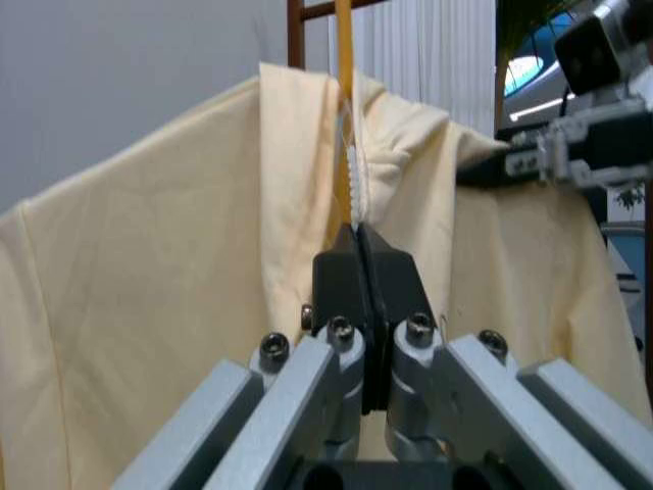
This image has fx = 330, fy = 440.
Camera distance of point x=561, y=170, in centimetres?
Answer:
Looks like 21.6 centimetres.
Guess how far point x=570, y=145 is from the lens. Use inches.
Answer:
Around 8.6 inches.
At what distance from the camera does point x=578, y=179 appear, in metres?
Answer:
0.218 metres.
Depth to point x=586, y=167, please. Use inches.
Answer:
Maybe 8.5 inches.
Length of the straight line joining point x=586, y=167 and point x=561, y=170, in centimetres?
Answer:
About 1.6 centimetres apart.
